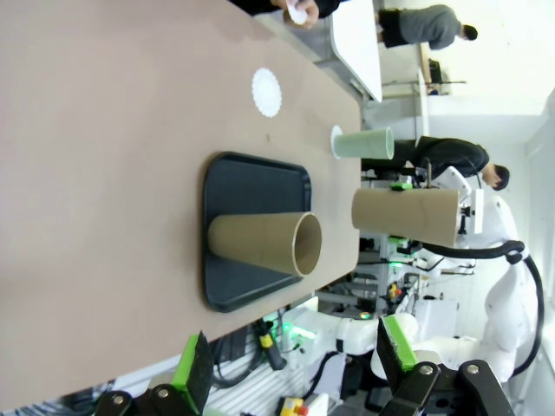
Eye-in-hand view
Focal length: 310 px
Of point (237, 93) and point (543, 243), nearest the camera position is point (237, 93).
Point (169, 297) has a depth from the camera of 414 mm.
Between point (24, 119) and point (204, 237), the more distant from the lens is point (204, 237).
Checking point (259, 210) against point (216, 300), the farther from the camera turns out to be point (259, 210).
